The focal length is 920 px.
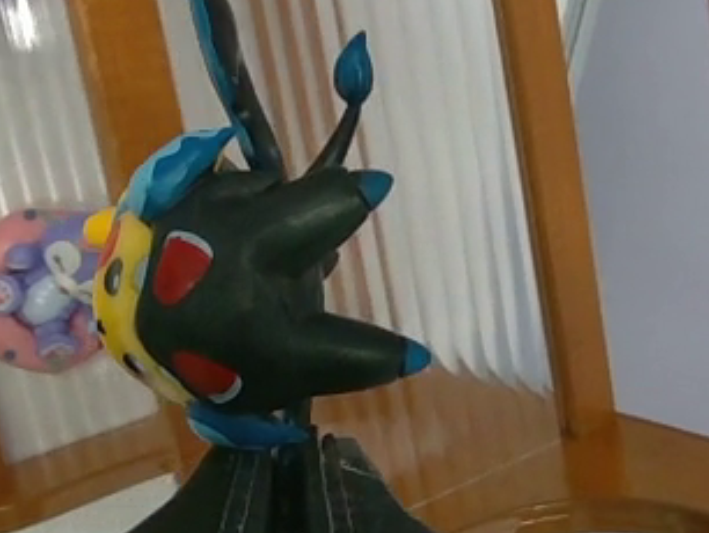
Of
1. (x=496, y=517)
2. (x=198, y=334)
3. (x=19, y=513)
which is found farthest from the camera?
(x=19, y=513)

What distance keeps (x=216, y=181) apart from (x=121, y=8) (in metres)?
0.101

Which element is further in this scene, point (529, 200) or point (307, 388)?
point (529, 200)

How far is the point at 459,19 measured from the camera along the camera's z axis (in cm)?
26.7

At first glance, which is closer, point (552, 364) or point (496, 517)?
point (496, 517)

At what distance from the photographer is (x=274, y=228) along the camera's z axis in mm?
115

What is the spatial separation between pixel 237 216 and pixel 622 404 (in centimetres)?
40.6

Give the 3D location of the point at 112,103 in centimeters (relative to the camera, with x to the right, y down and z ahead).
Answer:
(-5.4, -3.7, 20.1)

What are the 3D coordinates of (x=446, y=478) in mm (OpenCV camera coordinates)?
(27, 64, 281)

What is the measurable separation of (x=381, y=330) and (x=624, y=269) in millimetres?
407

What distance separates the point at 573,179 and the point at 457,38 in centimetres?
5.7

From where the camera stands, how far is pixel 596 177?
0.524 m

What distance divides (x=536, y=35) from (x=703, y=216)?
23.9cm

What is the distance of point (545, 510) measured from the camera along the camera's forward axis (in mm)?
260

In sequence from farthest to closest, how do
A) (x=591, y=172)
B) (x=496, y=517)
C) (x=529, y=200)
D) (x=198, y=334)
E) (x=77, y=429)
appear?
(x=591, y=172)
(x=77, y=429)
(x=529, y=200)
(x=496, y=517)
(x=198, y=334)

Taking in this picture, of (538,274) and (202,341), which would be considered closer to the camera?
(202,341)

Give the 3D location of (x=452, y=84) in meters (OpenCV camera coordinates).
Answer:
(0.029, -0.054, 0.271)

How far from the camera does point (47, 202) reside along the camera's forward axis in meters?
0.349

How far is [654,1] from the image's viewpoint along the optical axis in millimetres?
520

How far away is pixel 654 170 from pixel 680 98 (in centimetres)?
4.0

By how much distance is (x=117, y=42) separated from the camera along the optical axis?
20.1 centimetres

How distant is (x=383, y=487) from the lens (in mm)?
99

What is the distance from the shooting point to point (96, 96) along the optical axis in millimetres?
201
